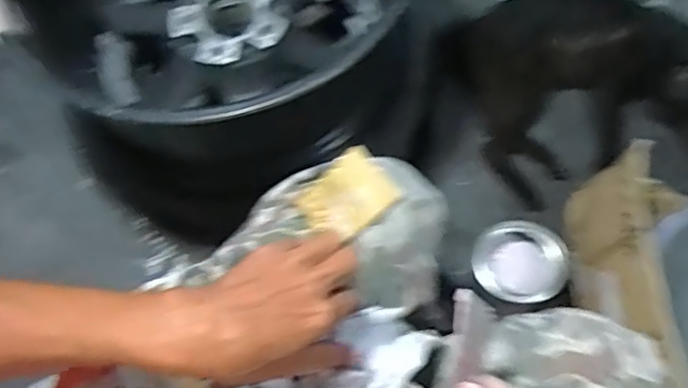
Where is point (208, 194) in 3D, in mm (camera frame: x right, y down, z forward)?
(-177, 1, 807)

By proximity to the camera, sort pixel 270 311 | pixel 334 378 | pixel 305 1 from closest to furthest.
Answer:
1. pixel 270 311
2. pixel 334 378
3. pixel 305 1

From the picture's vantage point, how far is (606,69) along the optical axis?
0.97 m

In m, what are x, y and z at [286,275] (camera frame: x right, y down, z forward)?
(-0.039, 0.056, 0.423)

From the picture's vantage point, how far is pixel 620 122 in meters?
1.02

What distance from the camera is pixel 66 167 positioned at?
39.34 inches

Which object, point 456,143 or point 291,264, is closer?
point 291,264

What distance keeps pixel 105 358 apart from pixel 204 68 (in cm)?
49.7

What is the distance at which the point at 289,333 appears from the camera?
40.8 centimetres

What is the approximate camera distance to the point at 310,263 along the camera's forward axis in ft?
1.44

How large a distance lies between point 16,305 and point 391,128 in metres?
0.57

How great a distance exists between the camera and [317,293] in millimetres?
419

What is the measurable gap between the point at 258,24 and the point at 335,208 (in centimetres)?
39.1

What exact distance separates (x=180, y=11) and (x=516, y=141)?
1.785 ft

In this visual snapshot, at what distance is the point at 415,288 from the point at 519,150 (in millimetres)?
490

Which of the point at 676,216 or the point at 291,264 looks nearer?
the point at 291,264

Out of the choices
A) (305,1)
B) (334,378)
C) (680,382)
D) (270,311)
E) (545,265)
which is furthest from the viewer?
(305,1)

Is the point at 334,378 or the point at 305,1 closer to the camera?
the point at 334,378

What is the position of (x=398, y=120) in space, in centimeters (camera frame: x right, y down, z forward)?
(7.7, -10.4, 87.2)

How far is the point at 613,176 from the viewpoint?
0.80m

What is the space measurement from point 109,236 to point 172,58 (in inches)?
12.20

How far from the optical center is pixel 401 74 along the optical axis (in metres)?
0.84

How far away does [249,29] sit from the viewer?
81.6cm
